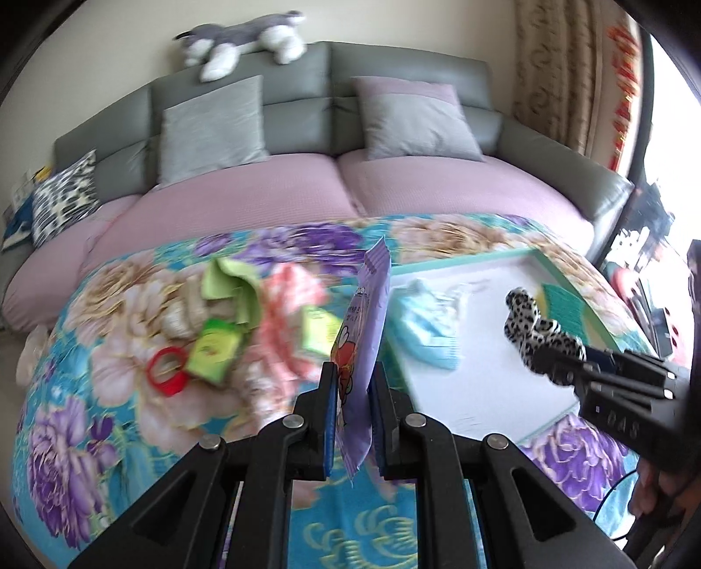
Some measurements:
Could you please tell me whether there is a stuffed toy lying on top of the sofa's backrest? Yes, a grey and white stuffed toy is lying on top of the backrest.
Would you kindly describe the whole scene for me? A black gripper is holding a purple packet above a table covered with a colourful floral cloth. On the table are a pile of assorted small items and a white tray with a green rim, which has a blue face mask in it, and a second black gripper on the right holds a black and white spotted item. Behind the table is a grey sofa with pink seat covers, several cushions and a stuffed toy on top.
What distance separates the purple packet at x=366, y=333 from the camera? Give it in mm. 103 millimetres
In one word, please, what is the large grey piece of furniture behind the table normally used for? Sitting
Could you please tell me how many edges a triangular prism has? Nine edges
